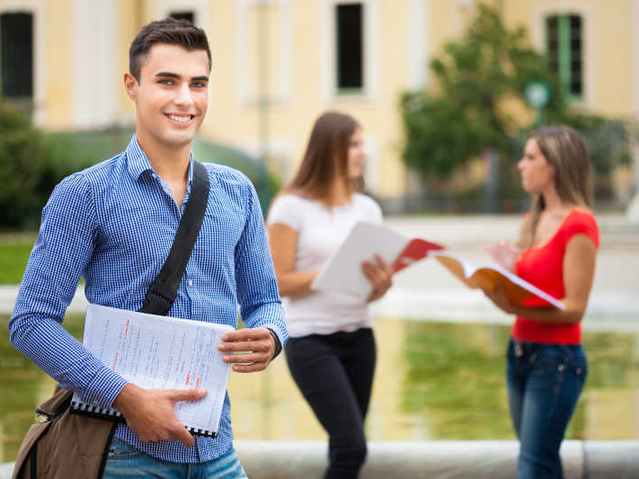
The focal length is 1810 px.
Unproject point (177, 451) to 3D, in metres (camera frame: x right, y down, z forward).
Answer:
(-0.34, 0.50, 4.32)

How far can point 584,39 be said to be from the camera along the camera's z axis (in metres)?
53.9

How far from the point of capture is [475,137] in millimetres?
48162

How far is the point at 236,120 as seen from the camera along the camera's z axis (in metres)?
53.5

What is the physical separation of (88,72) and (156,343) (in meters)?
49.7

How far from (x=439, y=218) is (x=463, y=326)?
28072 mm

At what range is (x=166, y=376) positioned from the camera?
421 centimetres

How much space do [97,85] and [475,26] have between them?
1127cm

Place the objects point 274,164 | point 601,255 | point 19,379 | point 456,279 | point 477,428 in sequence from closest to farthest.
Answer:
point 477,428
point 19,379
point 456,279
point 601,255
point 274,164

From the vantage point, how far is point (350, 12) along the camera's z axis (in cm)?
5277

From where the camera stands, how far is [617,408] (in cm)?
1182

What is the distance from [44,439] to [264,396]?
8.62m

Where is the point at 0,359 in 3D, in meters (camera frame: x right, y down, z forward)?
(-2.77, 1.04, 15.80)

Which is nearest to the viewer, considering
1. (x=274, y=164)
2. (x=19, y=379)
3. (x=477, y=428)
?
(x=477, y=428)

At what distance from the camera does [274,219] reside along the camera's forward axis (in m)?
7.72

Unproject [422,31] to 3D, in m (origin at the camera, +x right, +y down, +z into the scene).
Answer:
(2.89, -5.81, 50.77)

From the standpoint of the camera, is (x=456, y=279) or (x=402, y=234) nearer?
(x=402, y=234)

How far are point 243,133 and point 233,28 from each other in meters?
3.10

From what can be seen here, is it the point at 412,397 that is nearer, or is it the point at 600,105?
the point at 412,397

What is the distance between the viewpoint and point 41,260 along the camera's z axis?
4168 mm

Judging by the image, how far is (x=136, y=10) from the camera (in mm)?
54809

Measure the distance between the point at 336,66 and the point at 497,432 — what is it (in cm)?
4217
